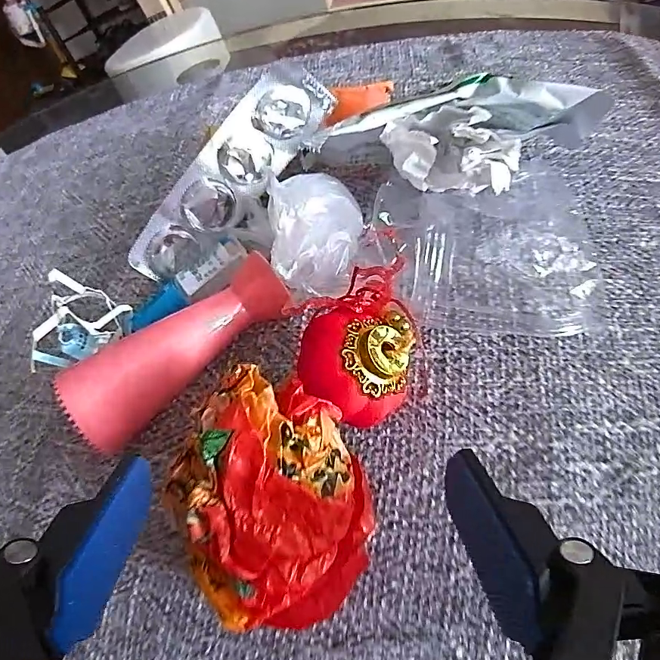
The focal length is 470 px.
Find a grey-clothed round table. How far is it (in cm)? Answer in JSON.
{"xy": [636, 418], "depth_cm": 11.7}
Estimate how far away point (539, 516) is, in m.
0.078
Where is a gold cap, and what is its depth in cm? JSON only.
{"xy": [360, 365], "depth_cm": 12.5}
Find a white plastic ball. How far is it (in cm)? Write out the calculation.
Pixel: (315, 229)
Endpoints: (274, 237), (363, 231)
Apparent size = √((363 - 274)² + (237 - 231)²) = 89 px
Real size ≈ 3.2 cm
Depth = focal length × real size / apparent size = 470 × 3.2 / 89 = 16.9 cm
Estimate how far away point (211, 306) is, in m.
0.162
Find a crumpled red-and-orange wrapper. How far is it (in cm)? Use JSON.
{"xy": [274, 516], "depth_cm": 10.6}
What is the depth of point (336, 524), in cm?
10.9
